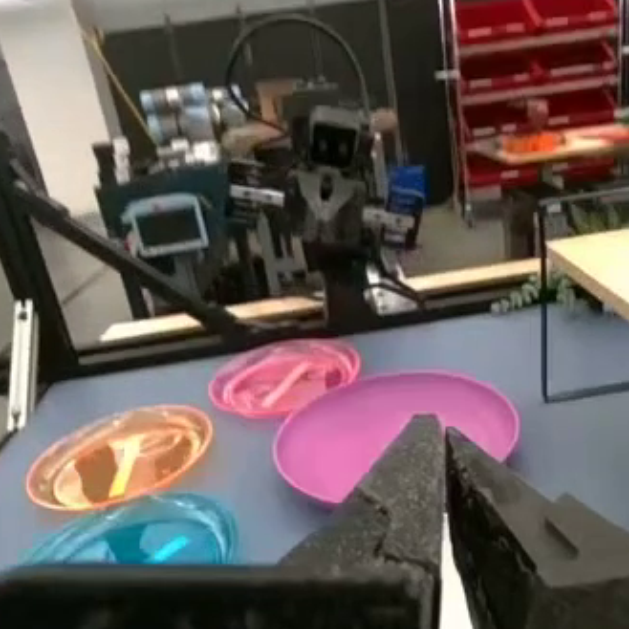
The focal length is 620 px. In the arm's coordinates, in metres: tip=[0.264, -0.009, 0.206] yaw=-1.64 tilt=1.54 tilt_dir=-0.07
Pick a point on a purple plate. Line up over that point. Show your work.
Purple plate: pixel (333, 438)
Where the gripper would land: below the picture
Gap right in the picture ≈ -0.076 m
Gap up in the picture ≈ 0.355 m
Picture right, in the arm's axes = (cos(yaw), sin(yaw)) = (cos(-1.64), sin(-1.64)) = (-0.069, -0.998)
Picture up, in the arm's axes = (-sin(yaw), cos(yaw)) = (0.998, -0.069)
Move = gap right × picture right + gap up × picture up = -0.076 × (-0.069, -0.998) + 0.355 × (0.998, -0.069) = (0.360, 0.051) m
Target = tip + move = (0.264, -0.009) + (0.360, 0.051) = (0.624, 0.042) m
Length of the move = √(0.360² + 0.051²) = 0.364 m
Lined up already (within 0.02 m)? 0.364 ≥ 0.02, so no
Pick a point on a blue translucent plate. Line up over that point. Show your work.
Blue translucent plate: pixel (167, 528)
Where the gripper would land: below the picture
Gap right in the picture ≈ -0.195 m
Gap up in the picture ≈ 0.267 m
Picture right, in the arm's axes = (cos(yaw), sin(yaw)) = (cos(-1.64), sin(-1.64)) = (-0.069, -0.998)
Picture up, in the arm's axes = (-sin(yaw), cos(yaw)) = (0.998, -0.069)
Move = gap right × picture right + gap up × picture up = -0.195 × (-0.069, -0.998) + 0.267 × (0.998, -0.069) = (0.280, 0.176) m
Target = tip + move = (0.264, -0.009) + (0.280, 0.176) = (0.544, 0.167) m
Length of the move = √(0.280² + 0.176²) = 0.331 m
Lined up already (within 0.02 m)? 0.331 ≥ 0.02, so no
